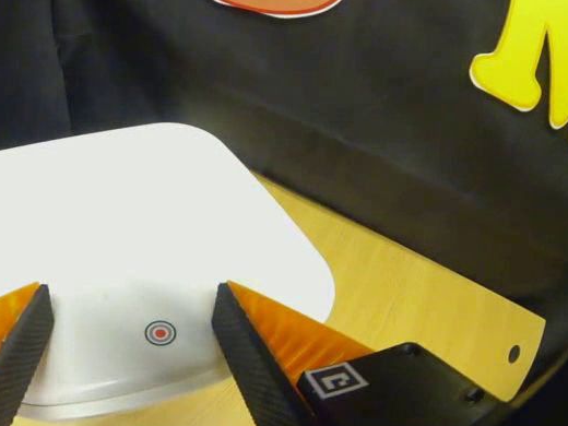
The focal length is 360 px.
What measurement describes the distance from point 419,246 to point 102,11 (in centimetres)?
70.8

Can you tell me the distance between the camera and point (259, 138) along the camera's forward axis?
1.736 feet

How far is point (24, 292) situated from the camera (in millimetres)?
112

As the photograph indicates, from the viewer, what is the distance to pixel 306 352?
0.109m

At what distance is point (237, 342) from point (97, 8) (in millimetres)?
623

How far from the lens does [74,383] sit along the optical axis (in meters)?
0.107

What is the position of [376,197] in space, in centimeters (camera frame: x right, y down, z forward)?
(14.4, -2.1, 52.8)

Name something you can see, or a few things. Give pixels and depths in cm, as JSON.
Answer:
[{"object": "lid", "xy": [122, 235], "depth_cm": 15.4}]

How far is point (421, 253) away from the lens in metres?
0.574

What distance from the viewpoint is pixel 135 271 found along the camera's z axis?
0.145 metres

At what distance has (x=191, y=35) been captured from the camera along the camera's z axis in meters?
0.433

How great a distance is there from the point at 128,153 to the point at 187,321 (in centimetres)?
11.7

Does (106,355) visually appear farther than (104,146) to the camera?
No

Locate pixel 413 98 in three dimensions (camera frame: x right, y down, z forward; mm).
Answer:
(175, -145, 402)

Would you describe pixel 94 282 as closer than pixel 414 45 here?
Yes

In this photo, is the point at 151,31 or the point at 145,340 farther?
the point at 151,31

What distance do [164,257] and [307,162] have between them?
401mm

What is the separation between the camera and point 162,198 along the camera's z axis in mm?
174
